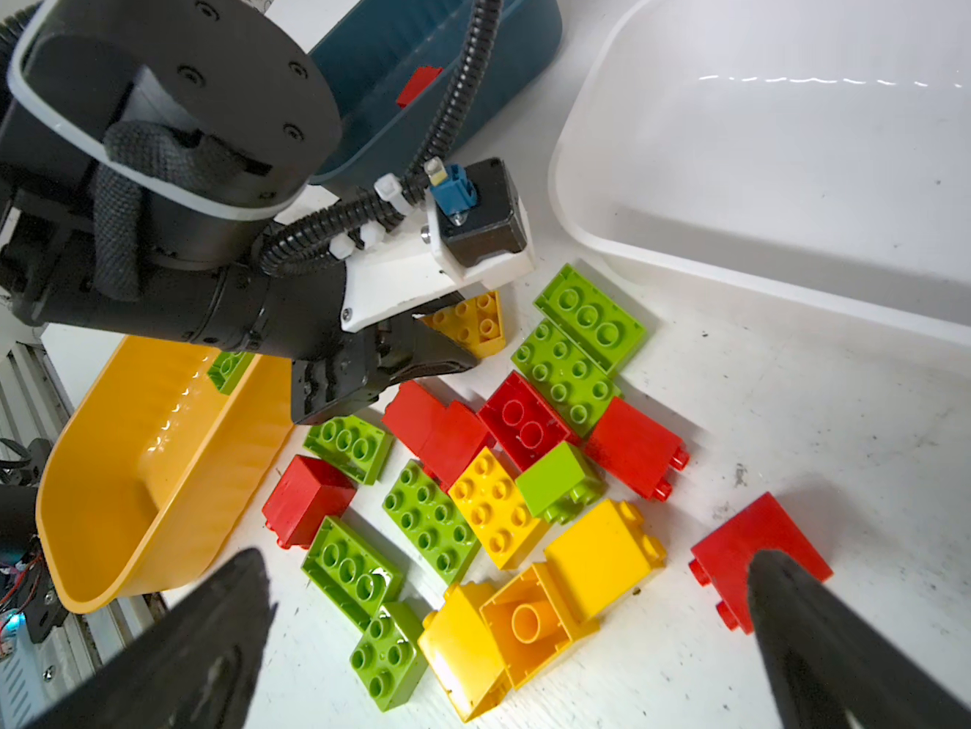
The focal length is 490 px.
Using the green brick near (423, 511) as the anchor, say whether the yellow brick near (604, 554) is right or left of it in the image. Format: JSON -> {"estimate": "right"}
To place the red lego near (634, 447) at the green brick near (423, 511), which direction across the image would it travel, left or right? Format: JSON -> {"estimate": "left"}
